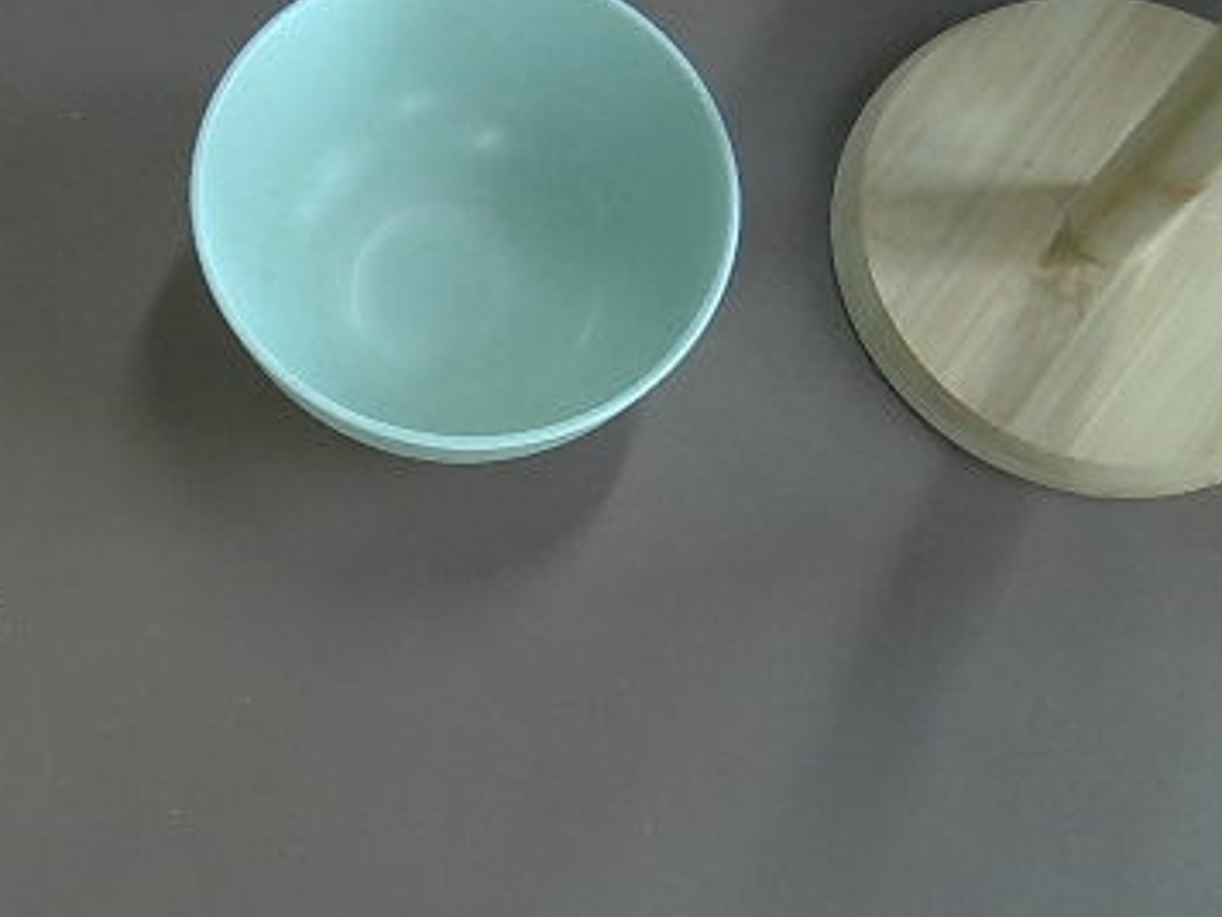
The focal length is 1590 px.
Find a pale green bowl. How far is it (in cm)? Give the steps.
Location: (458, 437)
Opposite edges: (274, 13), (650, 390)
Size in pixels = √((650 - 274)² + (390 - 13)²) = 532 px
Actual size ≈ 13.4 cm
Depth = focal length · actual size / size in pixels = 1590 · 13.4 / 532 = 40.0 cm
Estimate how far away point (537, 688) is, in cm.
41.6
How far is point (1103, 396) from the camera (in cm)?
42.7
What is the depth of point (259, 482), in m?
0.43
